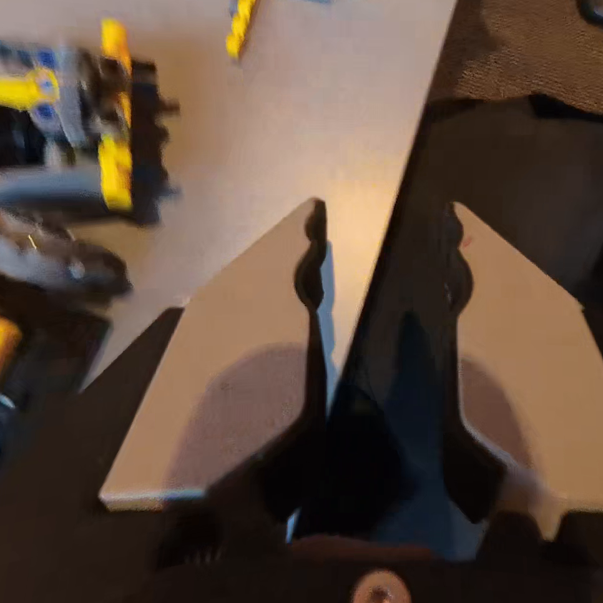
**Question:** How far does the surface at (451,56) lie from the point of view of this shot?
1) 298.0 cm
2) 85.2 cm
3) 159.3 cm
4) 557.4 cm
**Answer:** 2

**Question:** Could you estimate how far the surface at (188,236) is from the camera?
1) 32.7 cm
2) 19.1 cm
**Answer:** 2

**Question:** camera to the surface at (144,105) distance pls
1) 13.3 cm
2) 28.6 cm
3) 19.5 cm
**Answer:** 3

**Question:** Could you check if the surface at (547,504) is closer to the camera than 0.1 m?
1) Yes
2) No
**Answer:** 1

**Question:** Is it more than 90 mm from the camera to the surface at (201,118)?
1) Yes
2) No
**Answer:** 1

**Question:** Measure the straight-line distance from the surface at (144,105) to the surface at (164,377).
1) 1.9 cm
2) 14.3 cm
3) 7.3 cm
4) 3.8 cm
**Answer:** 2

